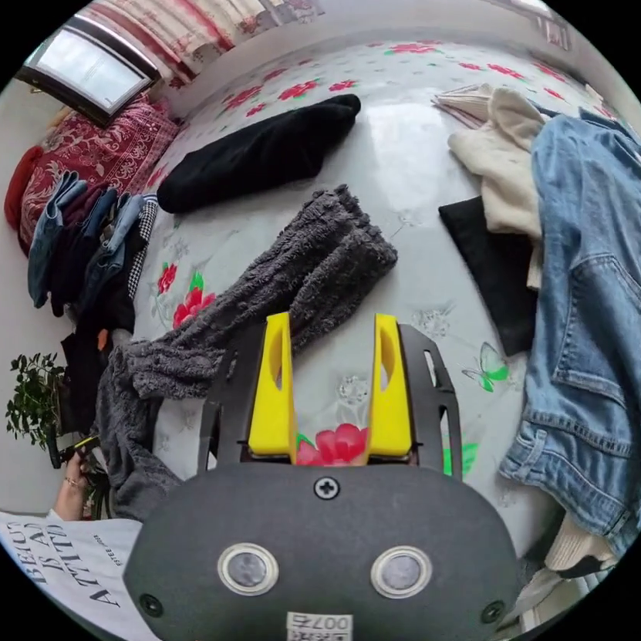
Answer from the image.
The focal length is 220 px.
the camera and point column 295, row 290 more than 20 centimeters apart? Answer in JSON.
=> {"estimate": true}
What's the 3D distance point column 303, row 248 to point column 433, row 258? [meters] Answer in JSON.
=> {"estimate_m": 0.153}
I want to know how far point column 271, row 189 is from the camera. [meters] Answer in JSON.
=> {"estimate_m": 0.355}
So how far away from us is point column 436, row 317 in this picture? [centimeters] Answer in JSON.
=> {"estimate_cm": 21.4}
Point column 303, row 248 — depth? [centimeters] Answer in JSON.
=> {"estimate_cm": 24.0}
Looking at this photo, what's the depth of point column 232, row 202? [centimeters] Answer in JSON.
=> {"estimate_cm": 39.2}
